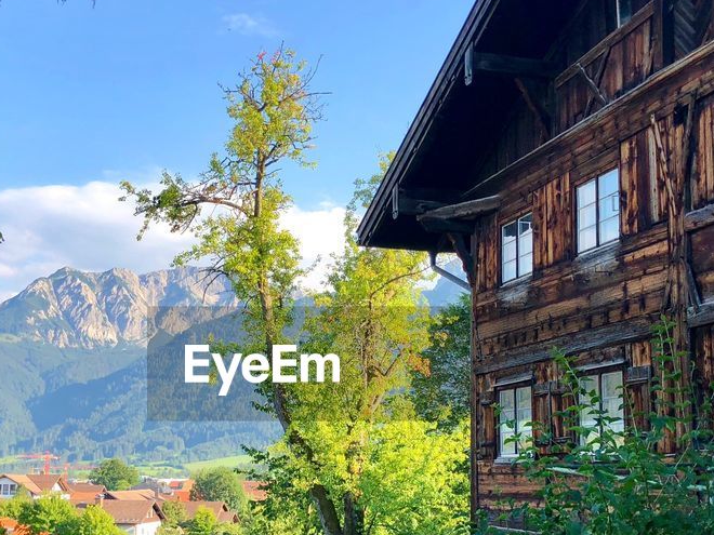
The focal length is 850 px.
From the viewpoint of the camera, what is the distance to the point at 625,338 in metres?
9.50

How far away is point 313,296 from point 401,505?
567 cm

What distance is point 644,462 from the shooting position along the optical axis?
423 centimetres

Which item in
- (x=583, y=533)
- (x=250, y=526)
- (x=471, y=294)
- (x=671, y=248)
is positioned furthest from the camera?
(x=250, y=526)

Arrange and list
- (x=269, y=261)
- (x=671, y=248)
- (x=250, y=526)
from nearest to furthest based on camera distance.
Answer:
(x=671, y=248)
(x=269, y=261)
(x=250, y=526)

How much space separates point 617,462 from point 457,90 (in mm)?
8709

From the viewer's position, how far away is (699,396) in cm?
815

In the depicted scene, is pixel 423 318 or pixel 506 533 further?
pixel 423 318

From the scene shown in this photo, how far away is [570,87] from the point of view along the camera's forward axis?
449 inches

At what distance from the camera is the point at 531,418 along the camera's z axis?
1131 cm

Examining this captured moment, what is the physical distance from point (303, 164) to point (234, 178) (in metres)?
1.71

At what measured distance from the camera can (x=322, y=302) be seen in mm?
21331

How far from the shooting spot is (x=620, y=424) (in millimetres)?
10686

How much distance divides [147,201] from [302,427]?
628 cm

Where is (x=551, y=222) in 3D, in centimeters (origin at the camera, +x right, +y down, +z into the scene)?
(256, -58, 1138)

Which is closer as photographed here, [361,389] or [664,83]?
[664,83]

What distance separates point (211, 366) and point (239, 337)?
1.29 m

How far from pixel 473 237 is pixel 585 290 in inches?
130

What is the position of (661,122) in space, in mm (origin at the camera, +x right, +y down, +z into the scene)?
(3288, -1539, 9439)

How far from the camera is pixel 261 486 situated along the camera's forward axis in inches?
879

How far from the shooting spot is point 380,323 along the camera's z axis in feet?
69.8

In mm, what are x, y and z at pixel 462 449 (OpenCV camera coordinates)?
(2889, 4983, 22902)

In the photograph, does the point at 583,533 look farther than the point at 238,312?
No
